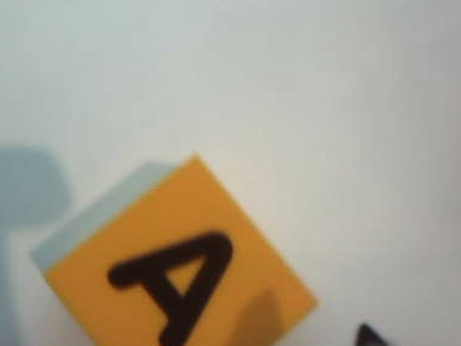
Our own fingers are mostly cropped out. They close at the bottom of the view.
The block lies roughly 0.04 m from the fingertips.
